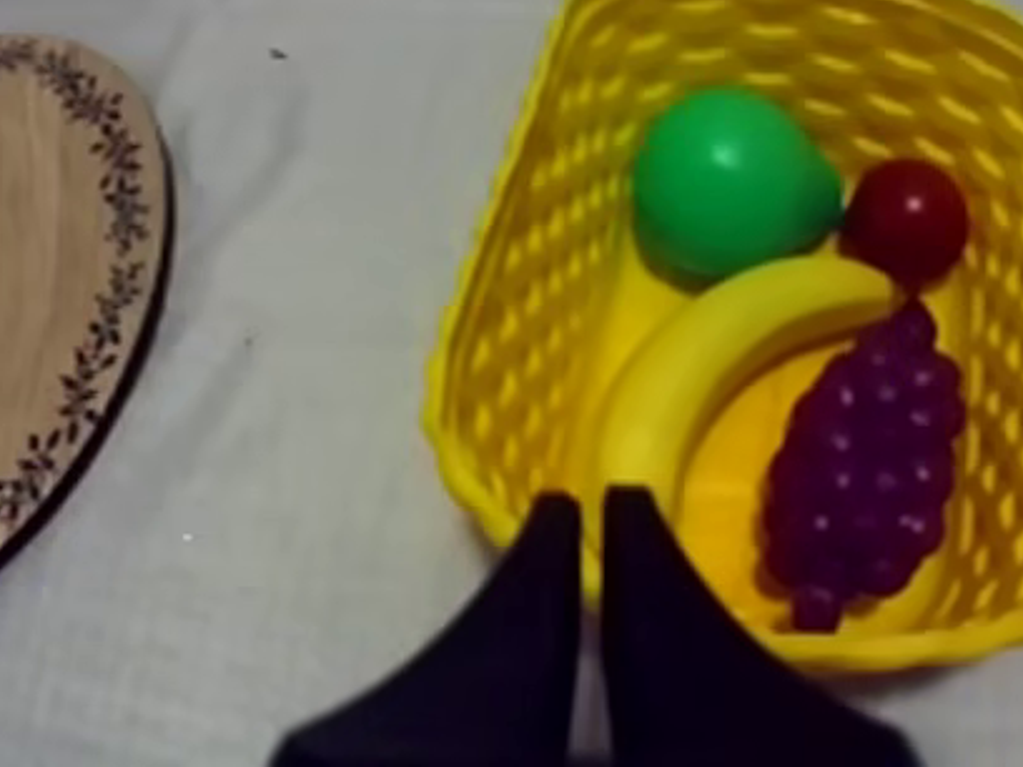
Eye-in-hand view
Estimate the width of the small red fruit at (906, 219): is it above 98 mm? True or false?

false

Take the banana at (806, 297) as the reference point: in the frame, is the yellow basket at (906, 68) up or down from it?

up

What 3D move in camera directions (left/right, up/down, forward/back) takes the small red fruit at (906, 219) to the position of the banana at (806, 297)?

38 mm to the left, 27 mm down, 9 mm back

